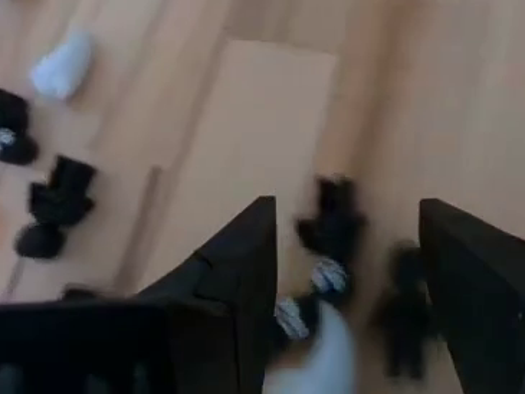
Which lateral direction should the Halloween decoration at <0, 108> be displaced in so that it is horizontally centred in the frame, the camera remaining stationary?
right
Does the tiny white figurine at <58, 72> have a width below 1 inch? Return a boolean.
true
